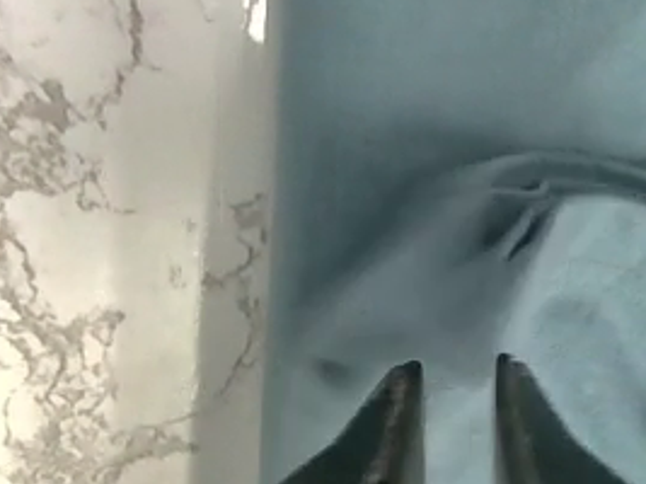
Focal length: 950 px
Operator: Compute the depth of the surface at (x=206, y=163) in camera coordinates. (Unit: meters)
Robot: about 0.17 meters
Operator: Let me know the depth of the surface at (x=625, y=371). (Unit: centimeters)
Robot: about 20 centimeters
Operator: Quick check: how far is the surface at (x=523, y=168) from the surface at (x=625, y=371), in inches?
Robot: about 2 inches
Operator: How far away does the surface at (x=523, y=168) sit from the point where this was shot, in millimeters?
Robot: about 175 millimeters
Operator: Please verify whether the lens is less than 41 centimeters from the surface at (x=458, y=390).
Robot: yep
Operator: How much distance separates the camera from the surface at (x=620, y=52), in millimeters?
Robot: about 172 millimeters
